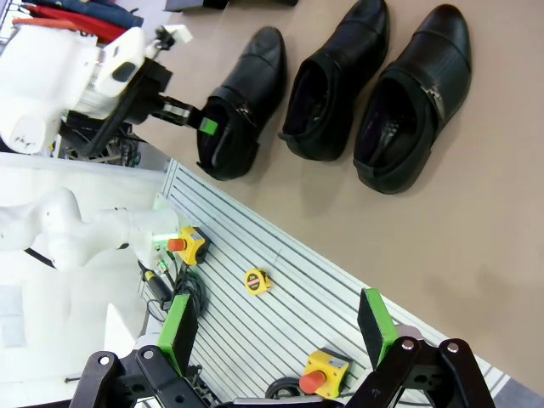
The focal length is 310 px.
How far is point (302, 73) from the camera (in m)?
0.37
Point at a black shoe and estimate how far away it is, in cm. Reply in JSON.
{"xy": [422, 88], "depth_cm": 27.8}
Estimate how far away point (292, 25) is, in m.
0.49
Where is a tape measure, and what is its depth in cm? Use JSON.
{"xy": [257, 282], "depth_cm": 67.9}
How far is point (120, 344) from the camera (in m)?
1.02
